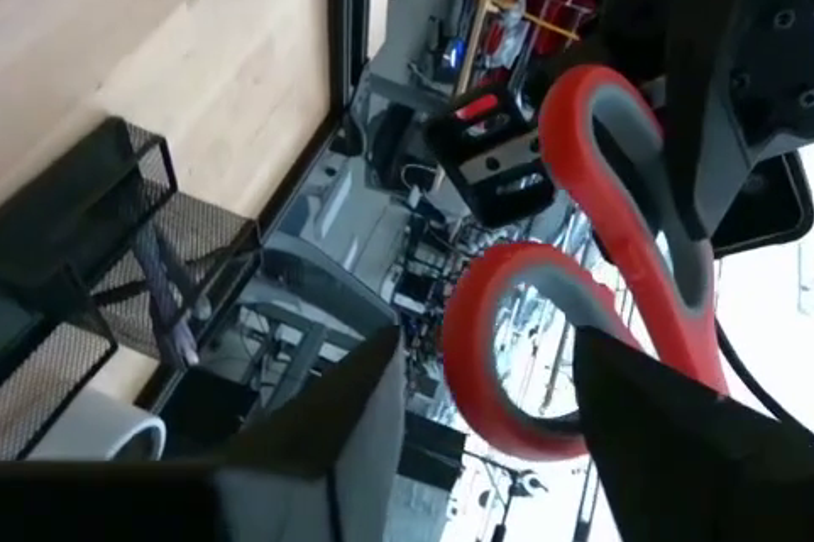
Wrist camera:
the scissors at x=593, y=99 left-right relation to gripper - right
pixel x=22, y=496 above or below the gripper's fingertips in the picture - below
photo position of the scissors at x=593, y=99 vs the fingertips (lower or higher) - higher
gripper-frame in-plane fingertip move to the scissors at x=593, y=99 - right by 24 millimetres and up by 45 millimetres
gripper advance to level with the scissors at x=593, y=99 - 28 millimetres
